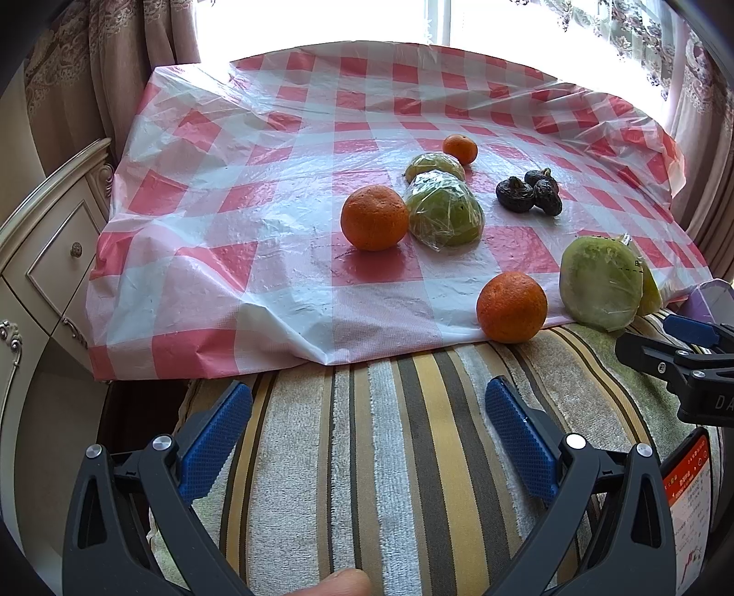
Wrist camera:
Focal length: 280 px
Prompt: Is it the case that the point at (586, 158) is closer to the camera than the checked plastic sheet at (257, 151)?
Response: No.

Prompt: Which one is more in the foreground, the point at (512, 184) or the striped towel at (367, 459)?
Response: The striped towel at (367, 459).

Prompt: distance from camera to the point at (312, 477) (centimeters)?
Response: Around 9.7 cm.

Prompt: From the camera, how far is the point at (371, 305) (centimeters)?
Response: Around 16.0 cm.

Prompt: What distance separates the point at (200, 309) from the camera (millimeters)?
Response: Around 127 mm.

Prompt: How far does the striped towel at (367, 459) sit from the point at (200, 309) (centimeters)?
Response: Around 10.8 cm.

